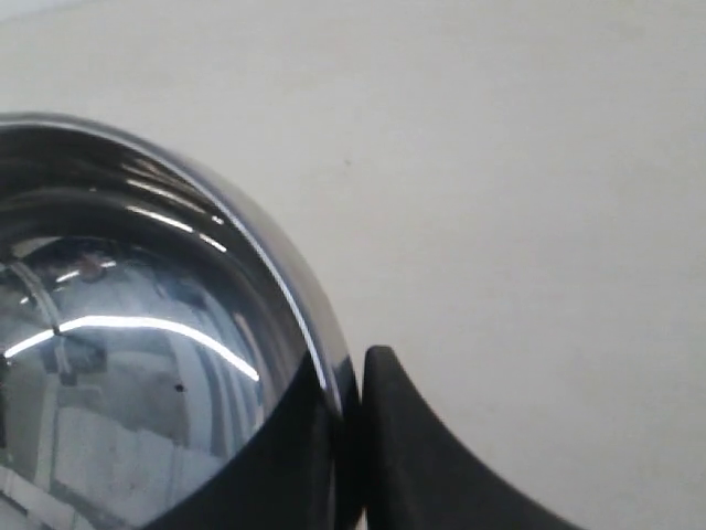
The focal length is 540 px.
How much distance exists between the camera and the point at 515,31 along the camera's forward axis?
24.5cm

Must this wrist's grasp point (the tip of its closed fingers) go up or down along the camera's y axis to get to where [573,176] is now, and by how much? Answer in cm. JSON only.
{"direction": "up", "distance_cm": 5.7}

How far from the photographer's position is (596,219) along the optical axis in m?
0.191

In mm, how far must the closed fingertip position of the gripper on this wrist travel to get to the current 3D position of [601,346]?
95

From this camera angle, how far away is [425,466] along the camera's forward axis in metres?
0.073

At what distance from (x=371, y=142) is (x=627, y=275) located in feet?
0.417

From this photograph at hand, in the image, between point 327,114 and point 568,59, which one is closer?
point 568,59

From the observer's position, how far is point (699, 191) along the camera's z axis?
0.586 feet

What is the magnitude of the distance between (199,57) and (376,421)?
335 mm

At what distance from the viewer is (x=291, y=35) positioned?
12.88 inches

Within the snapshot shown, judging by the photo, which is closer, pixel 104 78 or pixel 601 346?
pixel 601 346

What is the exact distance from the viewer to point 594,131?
20.6cm

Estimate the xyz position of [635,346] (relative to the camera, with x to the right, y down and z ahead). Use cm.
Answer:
(8.7, 3.1, 16.8)

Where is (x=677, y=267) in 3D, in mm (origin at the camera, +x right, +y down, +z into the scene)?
(102, 8, 172)

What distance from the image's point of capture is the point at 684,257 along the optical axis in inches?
6.79

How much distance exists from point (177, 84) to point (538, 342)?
0.289 meters

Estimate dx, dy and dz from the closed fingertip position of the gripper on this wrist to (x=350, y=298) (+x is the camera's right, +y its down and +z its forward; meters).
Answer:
(0.000, -0.009, 0.103)

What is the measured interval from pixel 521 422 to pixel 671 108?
123mm

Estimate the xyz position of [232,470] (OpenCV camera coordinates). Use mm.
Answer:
(-16, 30, 72)

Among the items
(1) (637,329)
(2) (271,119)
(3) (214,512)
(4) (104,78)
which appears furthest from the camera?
(4) (104,78)

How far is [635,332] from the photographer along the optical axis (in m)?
0.170

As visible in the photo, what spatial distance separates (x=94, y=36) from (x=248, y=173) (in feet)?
0.873

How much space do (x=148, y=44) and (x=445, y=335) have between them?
33.1 centimetres

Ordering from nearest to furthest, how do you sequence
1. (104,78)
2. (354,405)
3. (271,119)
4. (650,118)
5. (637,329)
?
(354,405)
(637,329)
(650,118)
(271,119)
(104,78)

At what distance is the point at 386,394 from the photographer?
94mm

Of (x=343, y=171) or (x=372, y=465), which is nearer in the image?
(x=372, y=465)

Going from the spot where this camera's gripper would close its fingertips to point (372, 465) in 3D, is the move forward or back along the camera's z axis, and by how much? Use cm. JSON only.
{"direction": "back", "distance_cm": 4.4}
